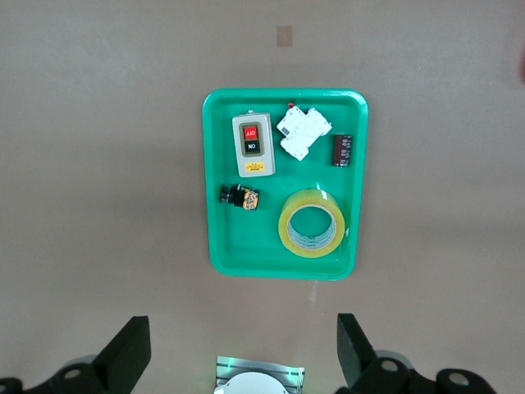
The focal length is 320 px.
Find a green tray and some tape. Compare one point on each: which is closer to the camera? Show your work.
Green tray: pixel (247, 248), depth ≈ 60.8 cm
Tape: pixel (307, 246), depth ≈ 55.1 cm
Comparison: 55.1 < 60.8
Closer: tape
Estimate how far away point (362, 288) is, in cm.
61.2
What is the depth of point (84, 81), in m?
0.543
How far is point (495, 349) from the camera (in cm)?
62.4
